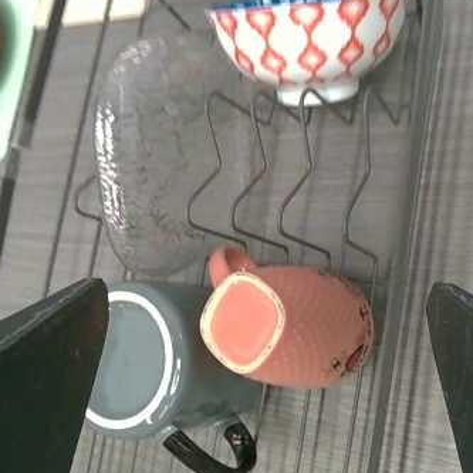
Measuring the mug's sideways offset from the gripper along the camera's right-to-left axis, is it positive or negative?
positive
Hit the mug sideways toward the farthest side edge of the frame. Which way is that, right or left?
right
